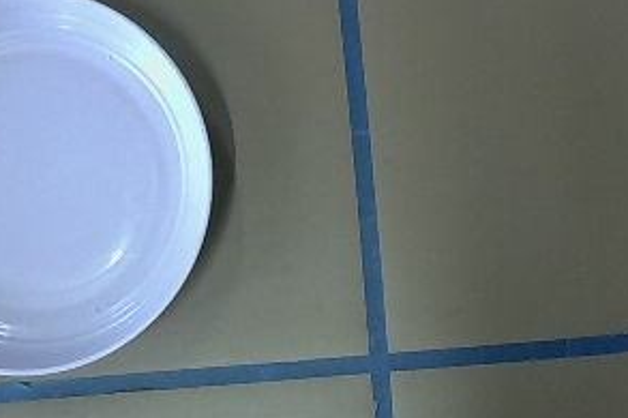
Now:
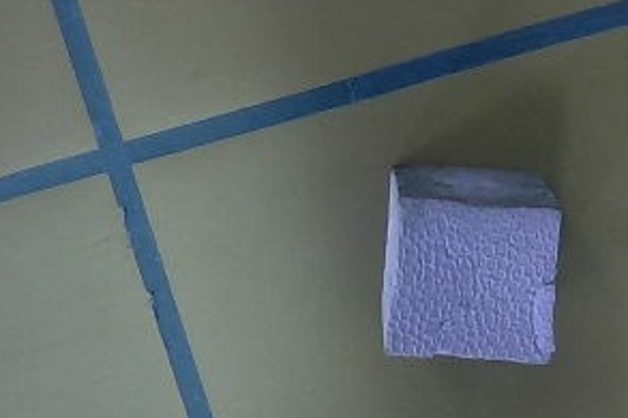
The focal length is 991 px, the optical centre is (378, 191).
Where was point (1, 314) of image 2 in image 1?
out of view
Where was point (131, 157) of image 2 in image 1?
[391, 366]
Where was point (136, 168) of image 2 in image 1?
[393, 374]
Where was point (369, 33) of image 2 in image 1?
[587, 308]
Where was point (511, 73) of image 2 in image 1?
out of view
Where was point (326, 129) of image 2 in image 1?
[542, 374]
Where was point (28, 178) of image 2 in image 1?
[311, 367]
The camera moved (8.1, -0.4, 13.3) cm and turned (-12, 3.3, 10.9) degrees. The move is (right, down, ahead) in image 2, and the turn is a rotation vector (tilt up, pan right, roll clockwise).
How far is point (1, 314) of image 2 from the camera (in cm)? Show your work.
Same point in image 1: out of view, so can't triangulate
Depth by eye ≈ 40.4 cm
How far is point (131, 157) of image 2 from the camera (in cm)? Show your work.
Same point in image 1: (391, 366)
Lens distortion: small
Corrected for the turn = (391, 366) rotated by (12, -3.3, -10.9) degrees = (347, 158)
Parallax in x = 347 − 131 = 216 px
Pixels from centre = 347 − 378 = -31 px
Depth = (focal length × move right − pixels from centre × move ahead) / parallax = (991 × 8.1 − (-31) × 13.3) / 216 = (8027.1 − (-412.3)) / 216 = 8439.4 / 216 = 39.1 cm
